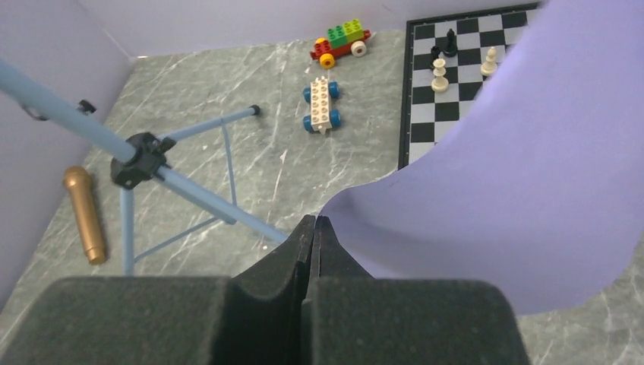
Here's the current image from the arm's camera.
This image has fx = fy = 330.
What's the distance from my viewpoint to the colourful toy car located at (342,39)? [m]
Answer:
0.609 m
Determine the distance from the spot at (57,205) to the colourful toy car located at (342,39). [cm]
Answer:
71.0 cm
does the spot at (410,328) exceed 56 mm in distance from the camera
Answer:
no
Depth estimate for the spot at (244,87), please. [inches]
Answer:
27.1 in
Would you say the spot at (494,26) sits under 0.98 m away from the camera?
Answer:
yes
